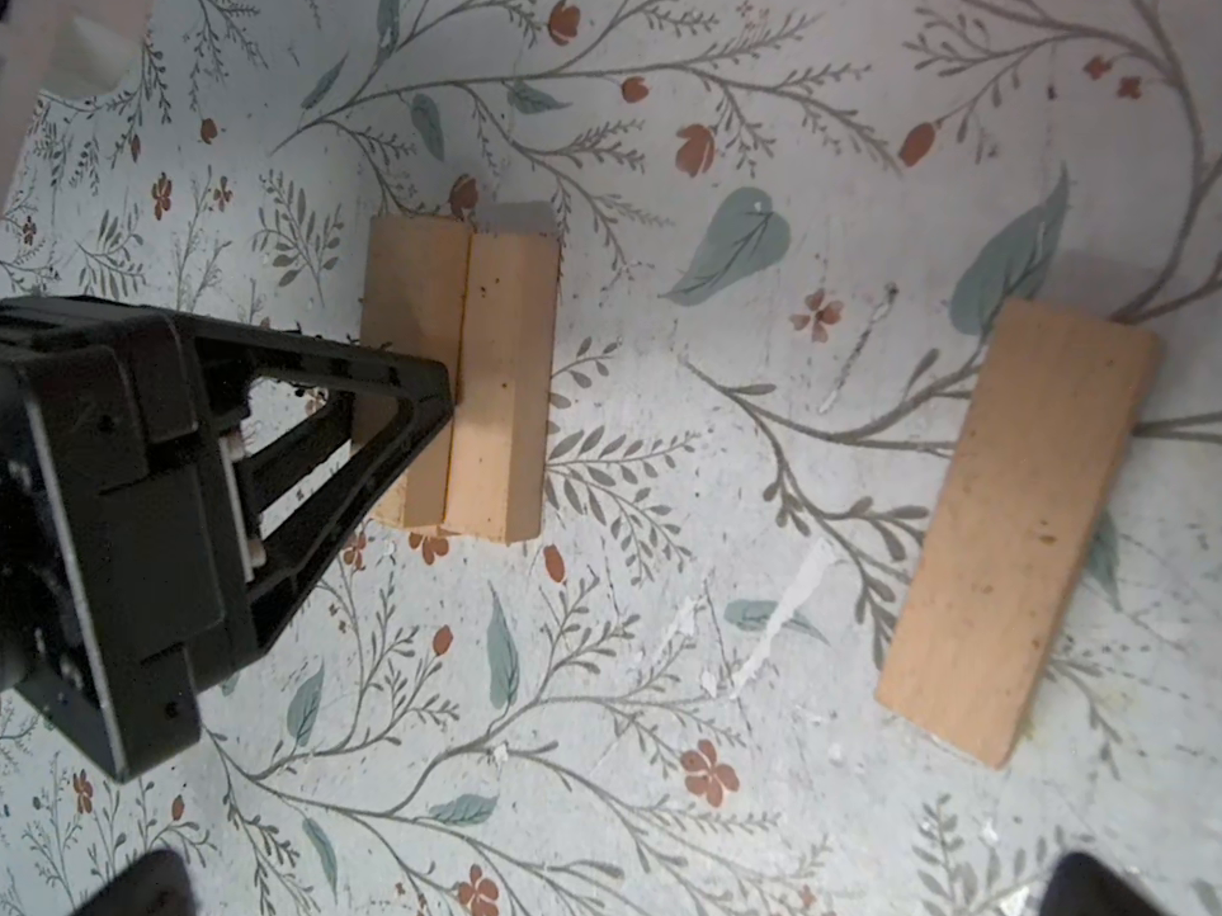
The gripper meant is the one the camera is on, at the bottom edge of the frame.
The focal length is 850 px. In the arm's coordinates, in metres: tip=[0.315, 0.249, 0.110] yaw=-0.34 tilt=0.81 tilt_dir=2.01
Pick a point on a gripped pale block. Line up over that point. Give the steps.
Gripped pale block: at (405, 300)
Spot straight below the gripper: (876, 717)
Gap right in the image ≈ -0.115 m
Gap up in the image ≈ 0.086 m
Image right, in the arm's axes = (cos(yaw), sin(yaw)) = (cos(-0.34), sin(-0.34)) = (0.943, -0.333)
Image up, in the arm's axes = (-sin(yaw), cos(yaw)) = (0.333, 0.943)
Move = gap right × image right + gap up × image up = -0.115 × (0.943, -0.333) + 0.086 × (0.333, 0.943) = (-0.080, 0.119) m
Target = tip + move = (0.315, 0.249) + (-0.080, 0.119) = (0.235, 0.368) m
Length of the move = √((-0.080)² + 0.119²) = 0.143 m
Lined up before the move (within 0.02 m)? 0.143 ≥ 0.02, so no
